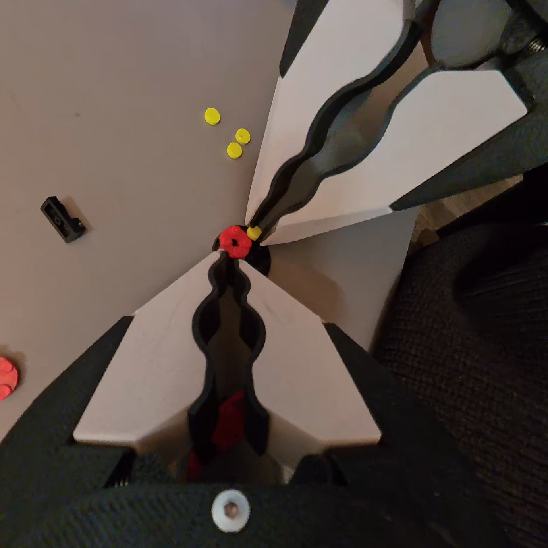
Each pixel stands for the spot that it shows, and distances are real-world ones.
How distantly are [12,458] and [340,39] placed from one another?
13.8 centimetres

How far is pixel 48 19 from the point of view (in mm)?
132

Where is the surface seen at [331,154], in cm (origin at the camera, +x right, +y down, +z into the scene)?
(3.5, -7.6, 21.8)

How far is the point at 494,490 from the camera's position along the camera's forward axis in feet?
0.470

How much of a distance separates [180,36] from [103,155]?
0.277 ft

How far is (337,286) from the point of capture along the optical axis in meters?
0.197

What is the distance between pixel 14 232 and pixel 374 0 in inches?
5.42

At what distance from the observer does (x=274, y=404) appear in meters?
0.070

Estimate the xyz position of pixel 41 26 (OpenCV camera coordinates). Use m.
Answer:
(-0.098, -0.104, 0.130)

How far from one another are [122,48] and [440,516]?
200 mm

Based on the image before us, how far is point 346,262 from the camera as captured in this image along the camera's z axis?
205 mm

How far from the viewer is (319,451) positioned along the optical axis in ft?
0.207

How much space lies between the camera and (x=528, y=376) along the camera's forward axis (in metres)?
0.173

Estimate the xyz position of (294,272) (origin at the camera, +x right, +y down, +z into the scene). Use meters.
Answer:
(0.010, 0.000, 0.180)

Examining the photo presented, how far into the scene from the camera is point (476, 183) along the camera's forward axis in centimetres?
10.4

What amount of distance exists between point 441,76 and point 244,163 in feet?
0.326

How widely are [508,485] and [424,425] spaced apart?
11.6 cm

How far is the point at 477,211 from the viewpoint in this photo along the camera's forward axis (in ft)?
1.239
